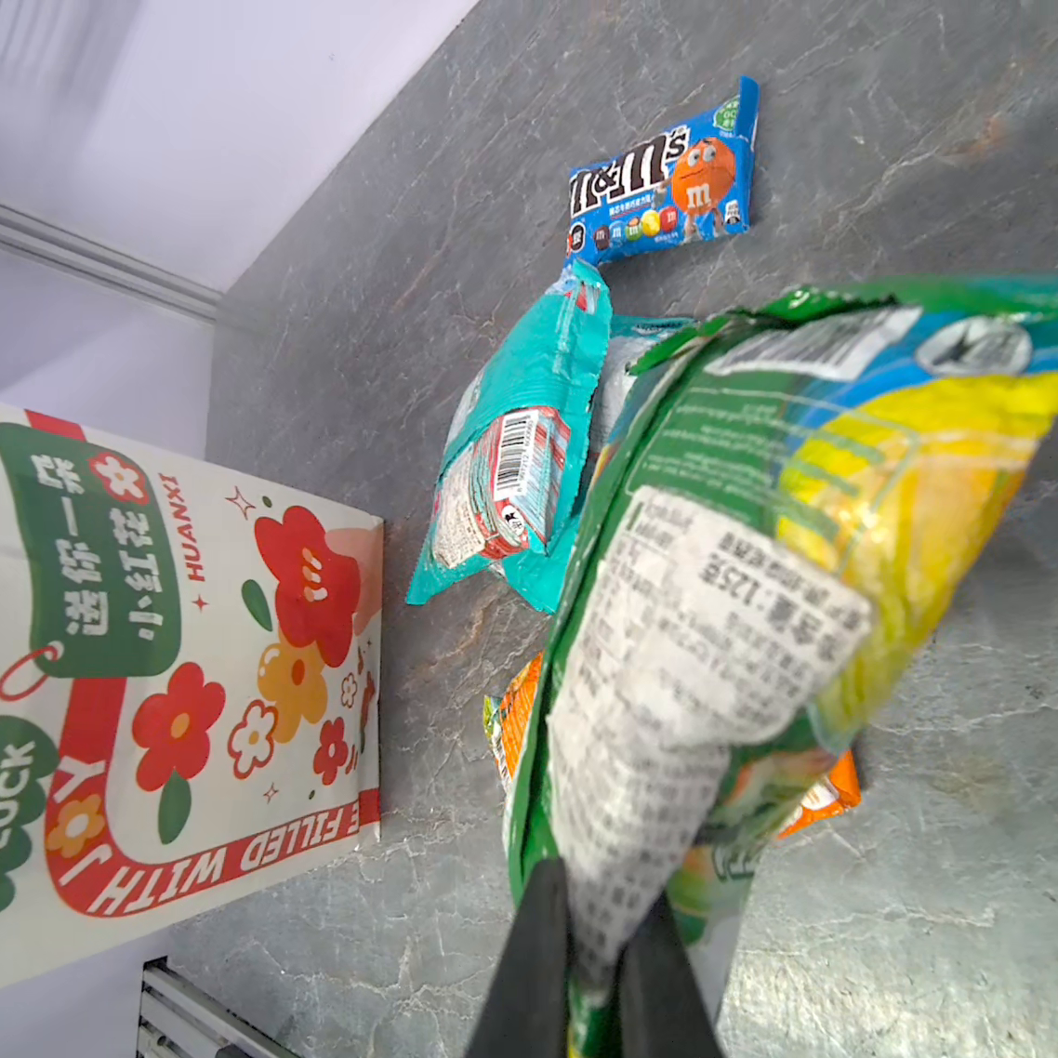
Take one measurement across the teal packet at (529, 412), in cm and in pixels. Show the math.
True span ≈ 13.6 cm
Edge pixels: (490, 566), (569, 260)
Apparent span = √((569 - 490)² + (566 - 260)²) = 316 px
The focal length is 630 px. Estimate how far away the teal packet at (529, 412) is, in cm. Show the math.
Depth = focal length × true span / apparent span = 630 × 13.6 / 316 = 27.1 cm
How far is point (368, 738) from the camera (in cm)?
40.9
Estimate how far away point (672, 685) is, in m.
0.08
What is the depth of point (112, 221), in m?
0.70
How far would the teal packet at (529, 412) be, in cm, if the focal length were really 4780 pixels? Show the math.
Depth = focal length × true span / apparent span = 4780 × 13.6 / 316 = 205.7 cm
